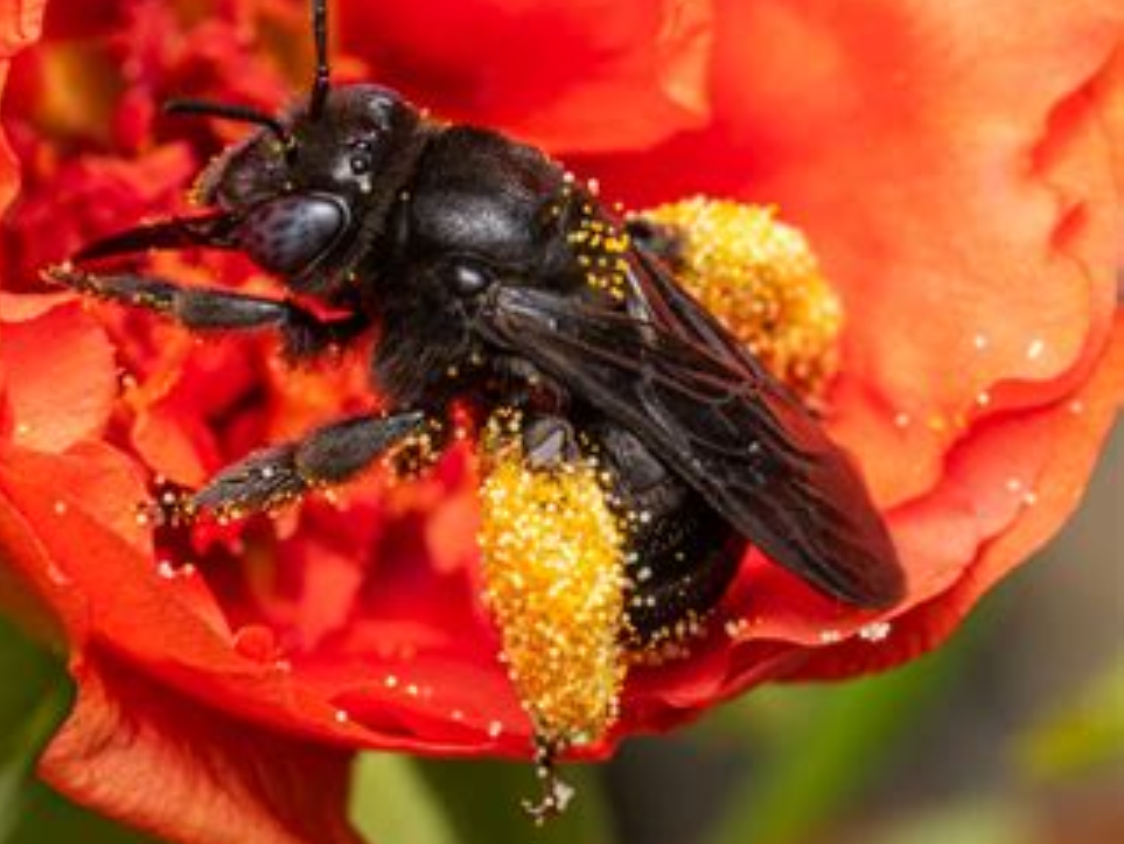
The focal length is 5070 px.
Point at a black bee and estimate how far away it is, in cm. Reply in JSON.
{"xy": [502, 337], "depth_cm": 7.3}
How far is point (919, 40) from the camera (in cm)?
7.9
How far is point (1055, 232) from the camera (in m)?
0.077
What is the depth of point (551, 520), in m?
0.072
